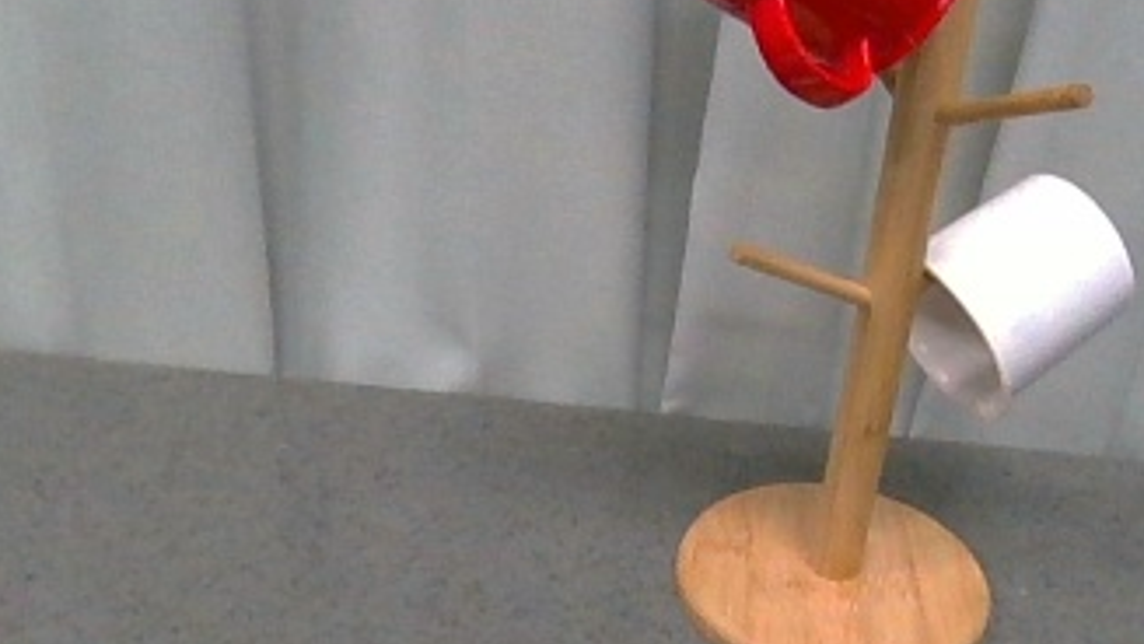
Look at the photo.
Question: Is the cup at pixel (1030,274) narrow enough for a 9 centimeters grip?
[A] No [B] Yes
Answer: B

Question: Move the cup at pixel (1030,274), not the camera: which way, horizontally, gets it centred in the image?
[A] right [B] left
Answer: B

